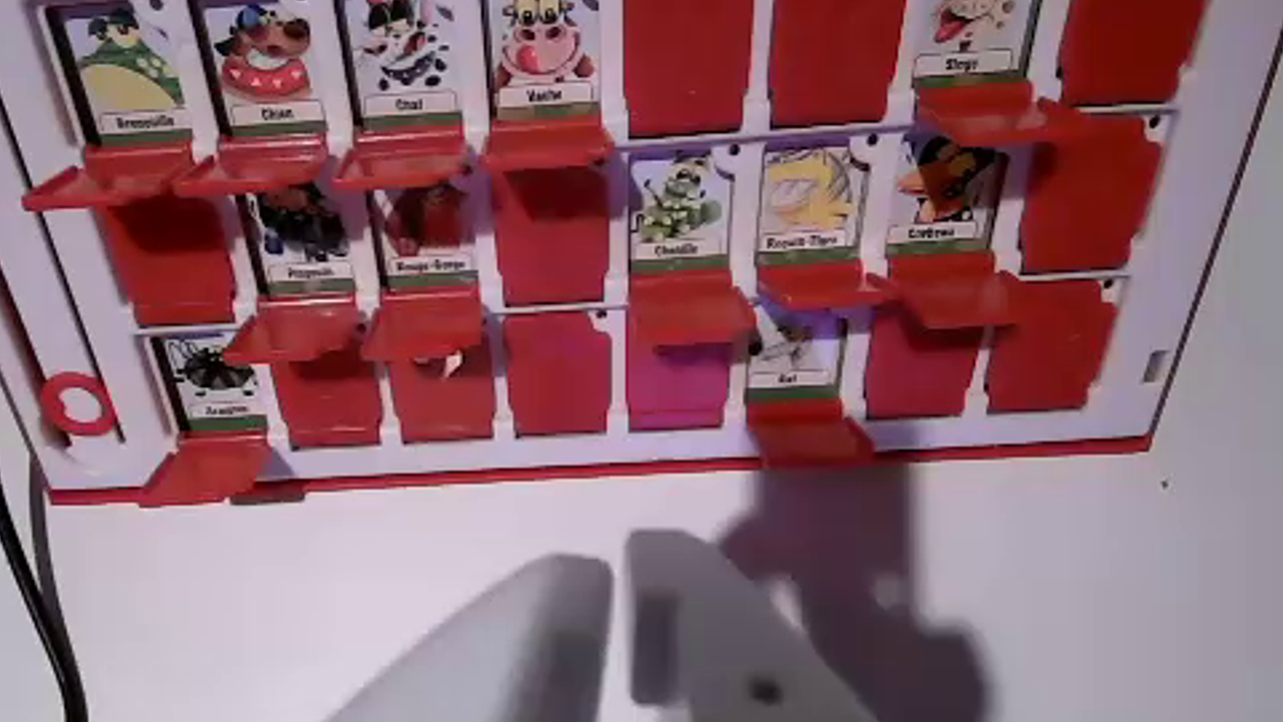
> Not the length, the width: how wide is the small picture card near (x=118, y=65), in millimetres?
~26mm.
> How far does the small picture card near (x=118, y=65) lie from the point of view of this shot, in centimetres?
~20.8cm.
